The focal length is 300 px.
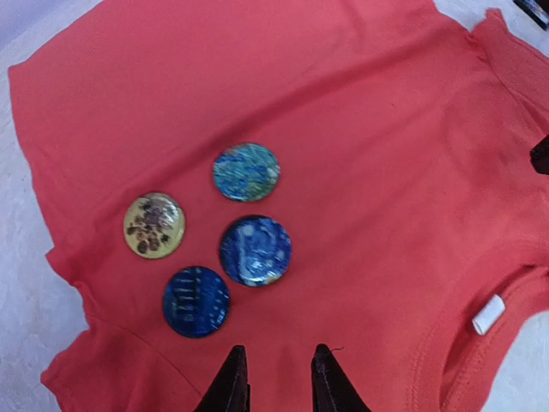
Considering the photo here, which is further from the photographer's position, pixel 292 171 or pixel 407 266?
pixel 292 171

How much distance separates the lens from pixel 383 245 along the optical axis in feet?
0.60

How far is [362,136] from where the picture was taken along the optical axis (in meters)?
0.21

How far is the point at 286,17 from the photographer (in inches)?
9.91

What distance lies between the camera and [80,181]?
20.6 centimetres

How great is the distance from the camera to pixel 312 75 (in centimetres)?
22.6

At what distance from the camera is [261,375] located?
0.523ft

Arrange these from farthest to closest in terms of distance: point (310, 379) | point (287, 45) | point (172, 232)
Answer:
point (287, 45), point (172, 232), point (310, 379)

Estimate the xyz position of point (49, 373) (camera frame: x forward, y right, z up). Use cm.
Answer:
(15.9, -17.0, -12.6)

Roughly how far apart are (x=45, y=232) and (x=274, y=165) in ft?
0.63

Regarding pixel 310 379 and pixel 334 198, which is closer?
pixel 310 379

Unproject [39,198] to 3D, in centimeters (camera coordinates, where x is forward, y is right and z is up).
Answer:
(20.4, -20.1, 0.7)

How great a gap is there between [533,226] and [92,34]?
0.48 metres

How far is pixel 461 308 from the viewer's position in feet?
0.54

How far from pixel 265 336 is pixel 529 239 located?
0.21 m

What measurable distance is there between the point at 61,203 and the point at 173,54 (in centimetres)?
16.3

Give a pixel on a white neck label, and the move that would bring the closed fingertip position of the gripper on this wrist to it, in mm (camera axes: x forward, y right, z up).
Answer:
(488, 314), offset (57, 134, -18)

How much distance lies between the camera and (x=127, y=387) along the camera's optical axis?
15.8 cm
